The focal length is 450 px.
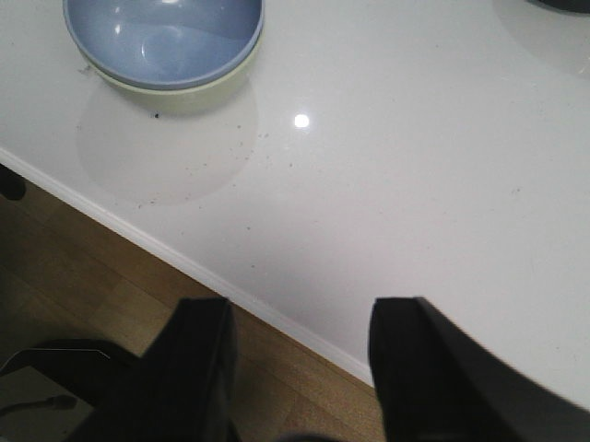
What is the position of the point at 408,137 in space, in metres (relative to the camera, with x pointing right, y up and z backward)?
(0.094, 0.059, -0.367)

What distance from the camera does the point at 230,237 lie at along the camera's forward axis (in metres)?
0.326

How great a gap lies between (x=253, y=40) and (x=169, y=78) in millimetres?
90

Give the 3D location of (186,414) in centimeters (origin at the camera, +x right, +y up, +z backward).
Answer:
(-1.7, -3.2, -7.2)

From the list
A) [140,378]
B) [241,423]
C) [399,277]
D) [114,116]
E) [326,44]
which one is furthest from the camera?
[241,423]

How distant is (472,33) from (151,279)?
843mm

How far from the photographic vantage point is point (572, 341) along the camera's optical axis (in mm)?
311

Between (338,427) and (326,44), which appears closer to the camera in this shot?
(326,44)

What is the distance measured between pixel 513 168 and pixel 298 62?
0.196m

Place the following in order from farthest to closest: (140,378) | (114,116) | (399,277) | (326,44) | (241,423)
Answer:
1. (241,423)
2. (326,44)
3. (114,116)
4. (399,277)
5. (140,378)

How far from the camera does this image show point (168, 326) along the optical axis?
0.095 meters

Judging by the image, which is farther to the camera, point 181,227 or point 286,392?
point 286,392

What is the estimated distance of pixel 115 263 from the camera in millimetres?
1040

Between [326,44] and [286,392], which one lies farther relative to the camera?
[286,392]

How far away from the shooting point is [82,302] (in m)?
1.004

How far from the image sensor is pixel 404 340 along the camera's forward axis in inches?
3.68

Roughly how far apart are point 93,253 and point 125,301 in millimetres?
140

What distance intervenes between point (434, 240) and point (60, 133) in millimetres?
293

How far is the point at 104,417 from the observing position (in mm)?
73

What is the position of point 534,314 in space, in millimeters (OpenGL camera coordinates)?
(167, -72, -317)

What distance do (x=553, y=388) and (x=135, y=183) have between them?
31.9 cm

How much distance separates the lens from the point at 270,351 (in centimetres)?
98.3

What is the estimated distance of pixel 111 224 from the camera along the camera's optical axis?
0.325 meters
